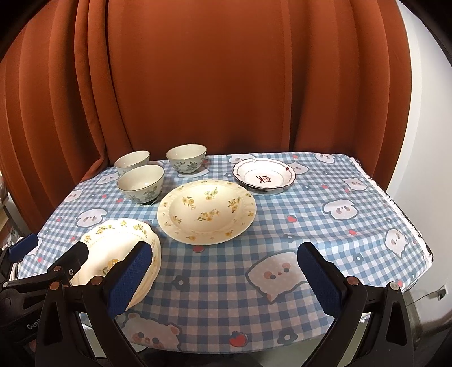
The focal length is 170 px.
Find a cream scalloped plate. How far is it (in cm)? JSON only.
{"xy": [206, 212], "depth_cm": 37.9}
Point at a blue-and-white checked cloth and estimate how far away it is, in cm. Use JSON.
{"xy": [203, 305], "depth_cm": 21.8}
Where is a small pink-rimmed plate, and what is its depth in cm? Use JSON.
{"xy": [265, 174], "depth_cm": 50.5}
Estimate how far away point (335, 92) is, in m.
0.476
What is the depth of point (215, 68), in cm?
44.0
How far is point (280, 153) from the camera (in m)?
0.613
